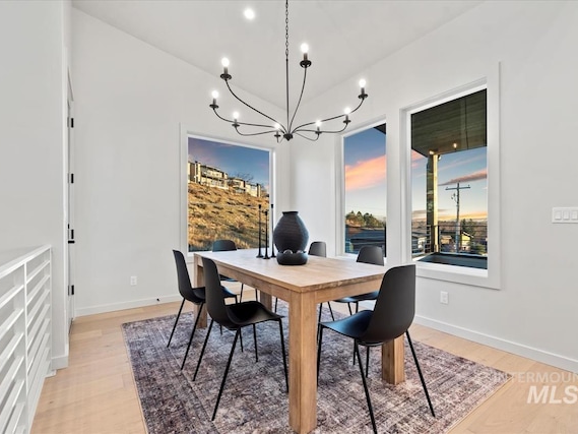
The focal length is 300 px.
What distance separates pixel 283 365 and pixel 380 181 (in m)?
2.52

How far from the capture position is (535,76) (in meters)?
2.33

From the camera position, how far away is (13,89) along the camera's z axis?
2176mm

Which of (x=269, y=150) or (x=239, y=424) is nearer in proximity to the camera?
(x=239, y=424)

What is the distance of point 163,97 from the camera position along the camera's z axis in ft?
13.0

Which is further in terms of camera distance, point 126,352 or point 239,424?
point 126,352

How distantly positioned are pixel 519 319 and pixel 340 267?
1574 mm

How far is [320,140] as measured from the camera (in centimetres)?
450

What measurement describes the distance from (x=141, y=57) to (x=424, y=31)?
10.8ft

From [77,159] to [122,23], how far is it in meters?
1.65

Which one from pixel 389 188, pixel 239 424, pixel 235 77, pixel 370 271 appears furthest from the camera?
pixel 235 77

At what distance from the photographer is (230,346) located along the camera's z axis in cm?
262

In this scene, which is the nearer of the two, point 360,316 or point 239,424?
point 239,424

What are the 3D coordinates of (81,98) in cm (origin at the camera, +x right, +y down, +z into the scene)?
(-232, -133, 345)

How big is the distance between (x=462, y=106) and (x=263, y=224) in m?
3.06

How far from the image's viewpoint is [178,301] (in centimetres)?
401

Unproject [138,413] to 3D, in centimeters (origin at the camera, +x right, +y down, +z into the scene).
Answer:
(-86, 113, 176)

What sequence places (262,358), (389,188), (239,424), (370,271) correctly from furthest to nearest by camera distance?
(389,188) > (262,358) > (370,271) > (239,424)

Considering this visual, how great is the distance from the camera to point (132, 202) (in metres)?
3.73

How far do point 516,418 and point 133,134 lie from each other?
14.2 feet

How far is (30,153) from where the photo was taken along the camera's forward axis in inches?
87.5

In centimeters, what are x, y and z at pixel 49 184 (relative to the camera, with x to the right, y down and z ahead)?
(-177, -24, 227)

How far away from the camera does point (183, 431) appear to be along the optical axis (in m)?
1.59
